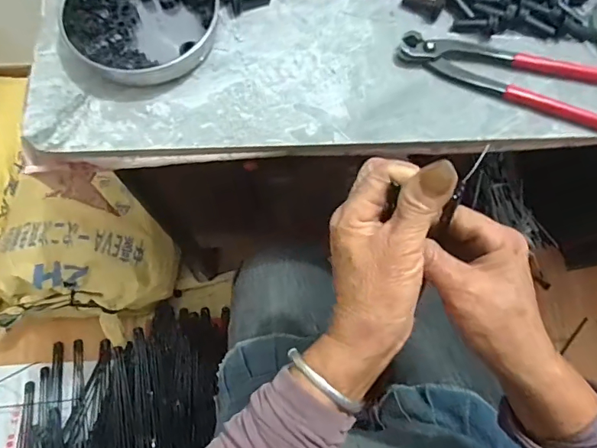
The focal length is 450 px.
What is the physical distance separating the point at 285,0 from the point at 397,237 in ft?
1.024

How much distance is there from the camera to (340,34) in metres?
0.439

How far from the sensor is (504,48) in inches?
17.10

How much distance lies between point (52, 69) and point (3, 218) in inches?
35.32

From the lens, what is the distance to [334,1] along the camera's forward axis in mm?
454

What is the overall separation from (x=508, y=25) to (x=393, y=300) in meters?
0.328

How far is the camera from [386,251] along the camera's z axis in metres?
0.258

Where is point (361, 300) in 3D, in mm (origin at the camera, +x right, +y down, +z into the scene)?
(37, 45, 259)

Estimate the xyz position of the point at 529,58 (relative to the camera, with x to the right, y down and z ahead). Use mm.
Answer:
(207, -147, 418)

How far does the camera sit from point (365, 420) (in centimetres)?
52.0

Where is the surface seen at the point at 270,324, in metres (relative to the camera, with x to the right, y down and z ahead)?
(-0.034, 0.121, 0.525)

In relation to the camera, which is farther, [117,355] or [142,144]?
[117,355]

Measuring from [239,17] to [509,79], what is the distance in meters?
0.260

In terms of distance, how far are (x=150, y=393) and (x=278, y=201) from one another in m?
0.514

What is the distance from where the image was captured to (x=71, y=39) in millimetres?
420

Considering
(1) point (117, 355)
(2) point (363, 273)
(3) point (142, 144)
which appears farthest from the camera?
(1) point (117, 355)

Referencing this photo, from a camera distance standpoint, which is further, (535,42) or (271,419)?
(535,42)

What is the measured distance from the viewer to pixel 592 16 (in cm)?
44.8

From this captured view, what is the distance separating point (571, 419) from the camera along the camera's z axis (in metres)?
0.283

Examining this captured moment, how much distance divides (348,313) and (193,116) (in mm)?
244

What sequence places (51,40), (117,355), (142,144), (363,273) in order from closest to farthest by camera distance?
(363,273)
(142,144)
(51,40)
(117,355)

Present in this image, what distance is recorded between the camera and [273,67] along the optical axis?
1.406 feet

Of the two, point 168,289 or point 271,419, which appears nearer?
point 271,419
